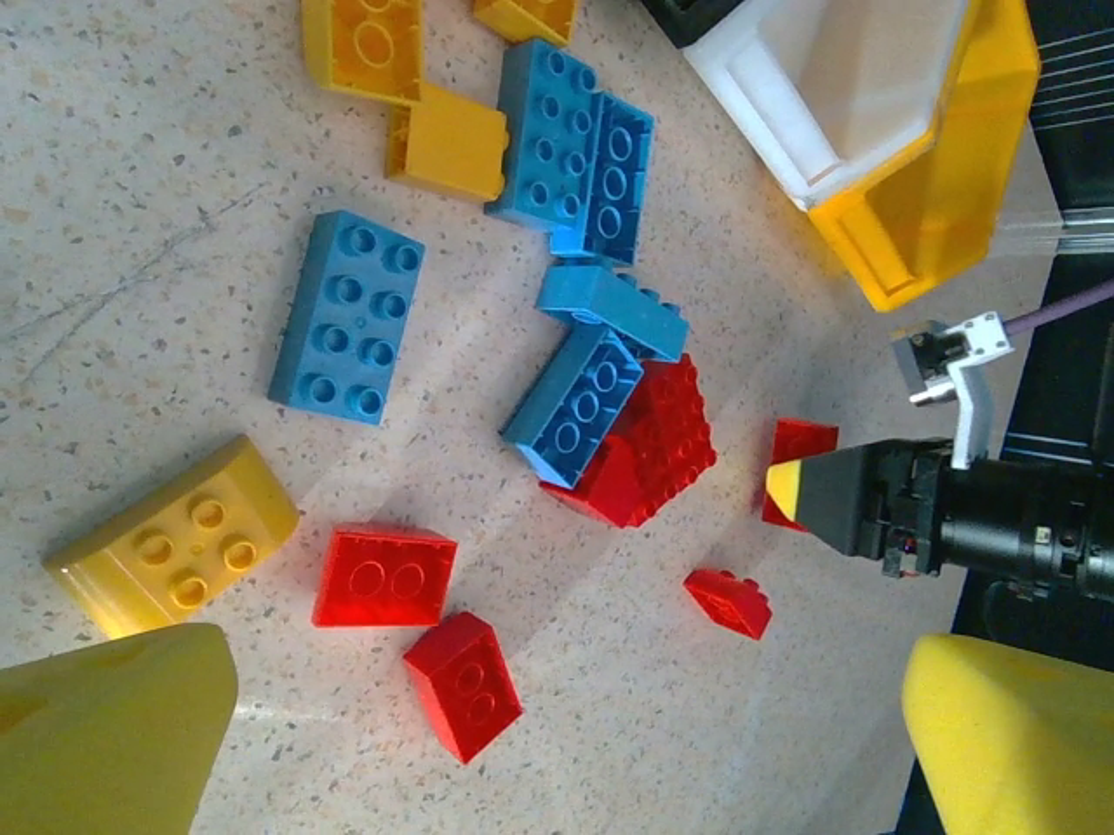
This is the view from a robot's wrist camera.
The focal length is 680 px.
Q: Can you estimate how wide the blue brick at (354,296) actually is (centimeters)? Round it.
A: 4 cm
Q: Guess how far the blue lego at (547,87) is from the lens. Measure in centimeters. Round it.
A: 25 cm
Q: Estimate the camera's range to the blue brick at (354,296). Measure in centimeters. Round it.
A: 21 cm
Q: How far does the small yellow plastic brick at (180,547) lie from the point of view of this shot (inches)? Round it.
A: 8 in
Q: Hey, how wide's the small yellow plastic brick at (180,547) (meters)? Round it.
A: 0.03 m
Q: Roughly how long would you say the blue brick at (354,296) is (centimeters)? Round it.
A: 6 cm
